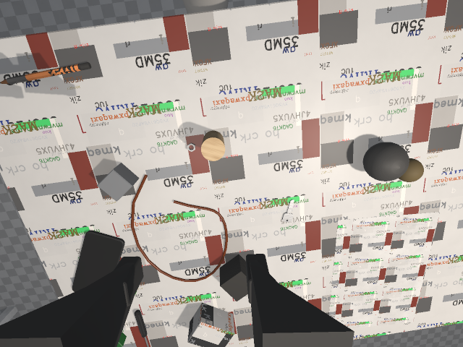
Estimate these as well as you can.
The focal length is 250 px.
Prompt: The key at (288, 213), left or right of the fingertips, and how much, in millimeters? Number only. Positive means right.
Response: 130

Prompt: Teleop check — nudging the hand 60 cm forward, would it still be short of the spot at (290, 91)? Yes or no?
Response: No

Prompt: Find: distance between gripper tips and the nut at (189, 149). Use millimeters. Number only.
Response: 309

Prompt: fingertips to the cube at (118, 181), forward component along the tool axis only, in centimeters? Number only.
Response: 26.5

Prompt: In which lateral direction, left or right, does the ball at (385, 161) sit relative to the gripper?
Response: right

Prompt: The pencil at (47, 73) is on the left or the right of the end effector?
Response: left

